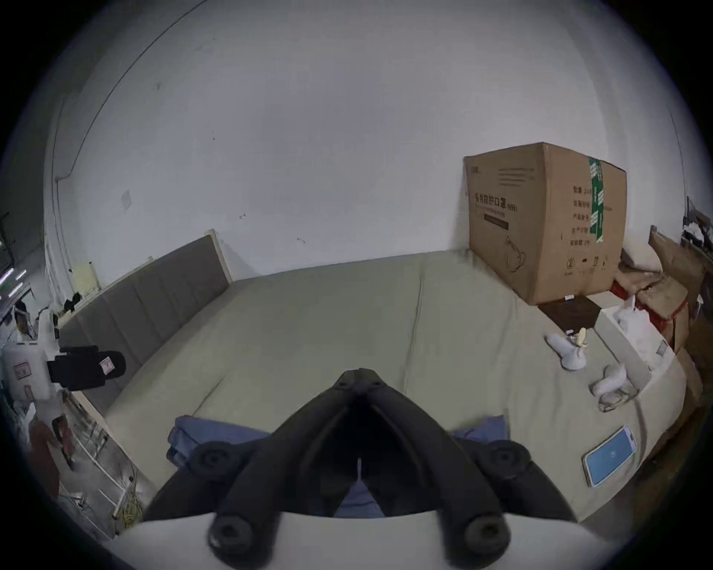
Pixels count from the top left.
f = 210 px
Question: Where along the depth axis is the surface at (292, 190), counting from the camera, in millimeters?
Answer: 1019 millimeters or so.

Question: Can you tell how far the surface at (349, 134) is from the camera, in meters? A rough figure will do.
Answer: The depth is 0.87 meters.

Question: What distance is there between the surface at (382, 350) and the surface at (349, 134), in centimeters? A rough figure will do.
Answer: 98 centimeters

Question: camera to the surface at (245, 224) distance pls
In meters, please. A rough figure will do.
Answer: Its depth is about 1.12 meters.

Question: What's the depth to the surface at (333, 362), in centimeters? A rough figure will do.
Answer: Looks like 50 centimeters.

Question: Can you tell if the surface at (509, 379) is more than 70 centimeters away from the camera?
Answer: no

